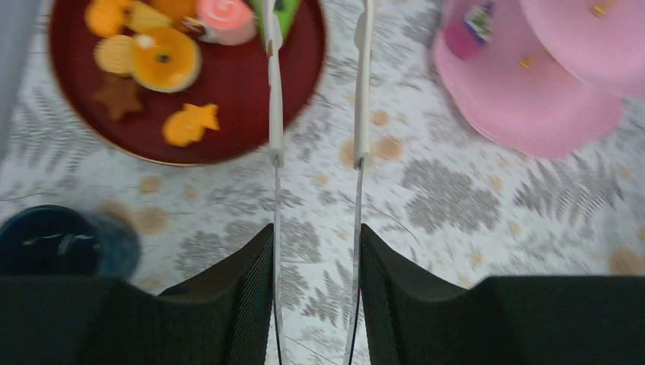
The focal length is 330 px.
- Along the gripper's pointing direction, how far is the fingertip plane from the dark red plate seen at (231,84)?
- 9.9in
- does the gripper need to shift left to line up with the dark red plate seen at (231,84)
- yep
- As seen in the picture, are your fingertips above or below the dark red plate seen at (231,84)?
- below
